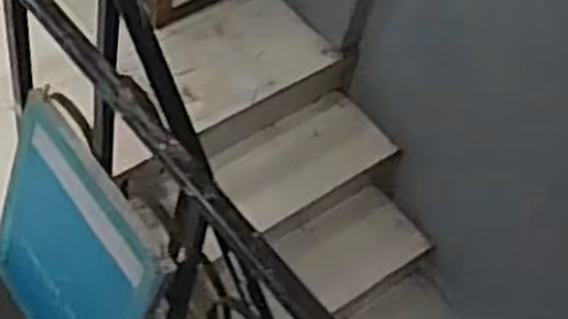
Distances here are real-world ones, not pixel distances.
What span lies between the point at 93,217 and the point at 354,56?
1.205 metres

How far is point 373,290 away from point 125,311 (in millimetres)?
1207

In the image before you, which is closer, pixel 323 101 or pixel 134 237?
pixel 134 237

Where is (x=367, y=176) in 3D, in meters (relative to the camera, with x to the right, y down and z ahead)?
(0.242, 0.049, 2.647)

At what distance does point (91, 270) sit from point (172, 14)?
1.074 m

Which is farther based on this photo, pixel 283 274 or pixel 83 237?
pixel 83 237

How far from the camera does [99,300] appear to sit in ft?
5.579

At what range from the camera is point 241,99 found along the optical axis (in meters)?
2.554

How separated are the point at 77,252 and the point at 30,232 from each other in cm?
15.9

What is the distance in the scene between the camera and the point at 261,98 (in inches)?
100.94

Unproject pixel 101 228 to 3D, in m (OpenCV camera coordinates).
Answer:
(-0.325, 0.122, 1.579)

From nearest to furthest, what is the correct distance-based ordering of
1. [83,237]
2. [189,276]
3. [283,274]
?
[283,274] → [189,276] → [83,237]

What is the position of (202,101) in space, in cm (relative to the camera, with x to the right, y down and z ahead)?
(-22.7, -16.3, 251.7)

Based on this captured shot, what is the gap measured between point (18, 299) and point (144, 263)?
0.470 meters

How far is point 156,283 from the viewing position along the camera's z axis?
5.007 ft

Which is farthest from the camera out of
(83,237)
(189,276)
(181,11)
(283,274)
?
(181,11)

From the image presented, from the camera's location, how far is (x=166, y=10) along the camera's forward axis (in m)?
2.543

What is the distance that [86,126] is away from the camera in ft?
5.219

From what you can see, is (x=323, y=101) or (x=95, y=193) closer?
(x=95, y=193)

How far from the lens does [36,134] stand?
1669 mm

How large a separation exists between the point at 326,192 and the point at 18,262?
3.552 ft

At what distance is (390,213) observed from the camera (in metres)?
2.644

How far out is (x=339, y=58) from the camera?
8.483 feet
